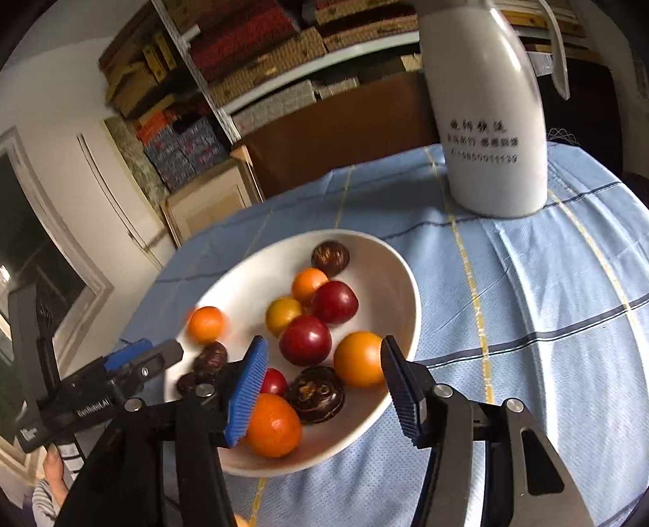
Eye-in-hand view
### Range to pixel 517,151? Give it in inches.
Its depth is about 7.2 inches.

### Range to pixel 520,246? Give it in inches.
Its depth is about 7.9 inches.

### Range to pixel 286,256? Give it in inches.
Its depth is about 12.1 inches.

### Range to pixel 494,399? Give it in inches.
Its depth is about 4.8 inches.

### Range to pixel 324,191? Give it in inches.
Its depth is about 18.5 inches.

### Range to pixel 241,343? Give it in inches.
Its depth is about 9.9 inches.

